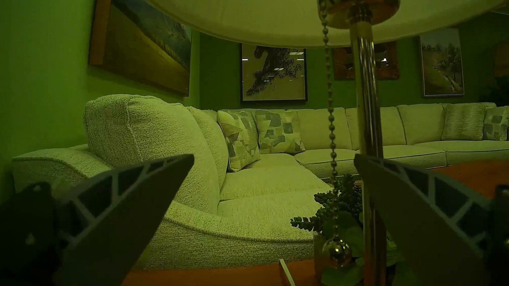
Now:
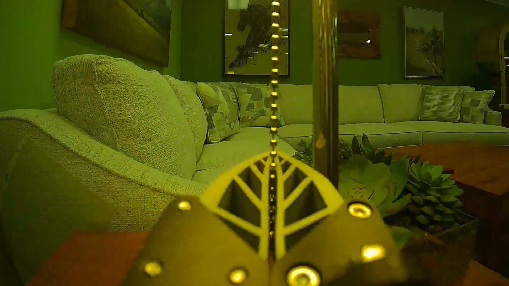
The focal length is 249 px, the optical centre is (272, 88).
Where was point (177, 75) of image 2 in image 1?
[197, 104]
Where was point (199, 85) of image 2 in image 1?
[219, 113]
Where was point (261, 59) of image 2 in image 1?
[278, 84]
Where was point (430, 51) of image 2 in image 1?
[448, 68]
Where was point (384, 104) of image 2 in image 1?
[405, 125]
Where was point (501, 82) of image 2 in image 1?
out of view
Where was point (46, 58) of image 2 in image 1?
[75, 95]
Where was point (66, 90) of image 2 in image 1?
[98, 130]
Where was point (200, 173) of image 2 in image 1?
[223, 204]
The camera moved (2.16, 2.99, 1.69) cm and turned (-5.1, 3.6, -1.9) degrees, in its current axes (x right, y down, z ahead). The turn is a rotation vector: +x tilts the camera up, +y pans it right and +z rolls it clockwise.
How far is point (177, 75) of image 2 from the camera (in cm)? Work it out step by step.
Same point in image 1: (197, 104)
Lens distortion: small
Corrected for the turn = (197, 104) rotated by (5.1, -3.6, 1.9) degrees = (180, 79)
Disparity in y = 79 - 75 = 4 px, too small to triangulate
Estimated depth ~ 247.7 cm
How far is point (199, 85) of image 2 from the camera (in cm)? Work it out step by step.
Same point in image 1: (219, 113)
Lens distortion: small
Corrected for the turn = (219, 113) rotated by (5.1, -3.6, 1.9) degrees = (202, 89)
Disparity in y = 89 - 85 = 4 px, too small to triangulate
Estimated depth ~ 175.5 cm
